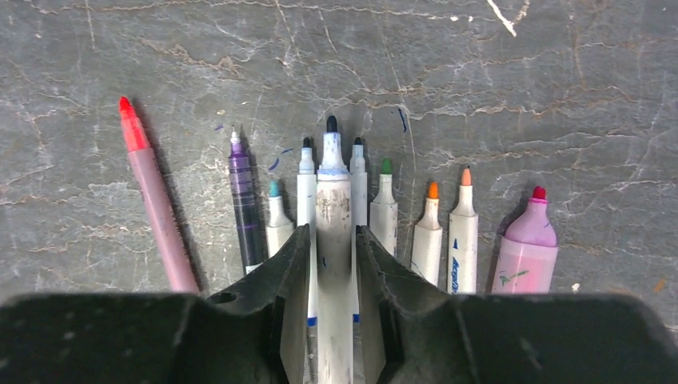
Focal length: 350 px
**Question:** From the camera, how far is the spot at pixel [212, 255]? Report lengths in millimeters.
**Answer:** 171 millimetres

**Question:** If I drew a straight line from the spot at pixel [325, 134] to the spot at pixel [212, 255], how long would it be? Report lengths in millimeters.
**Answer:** 83 millimetres

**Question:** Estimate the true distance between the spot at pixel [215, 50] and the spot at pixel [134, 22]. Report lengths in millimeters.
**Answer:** 41 millimetres

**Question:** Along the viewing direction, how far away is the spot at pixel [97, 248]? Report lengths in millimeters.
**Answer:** 174 millimetres

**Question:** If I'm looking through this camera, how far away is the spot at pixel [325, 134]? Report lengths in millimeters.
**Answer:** 151 millimetres

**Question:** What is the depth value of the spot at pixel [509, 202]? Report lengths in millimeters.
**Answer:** 161 millimetres

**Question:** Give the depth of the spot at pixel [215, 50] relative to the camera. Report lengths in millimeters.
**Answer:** 160 millimetres

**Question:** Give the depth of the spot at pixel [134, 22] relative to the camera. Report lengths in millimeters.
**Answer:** 160 millimetres

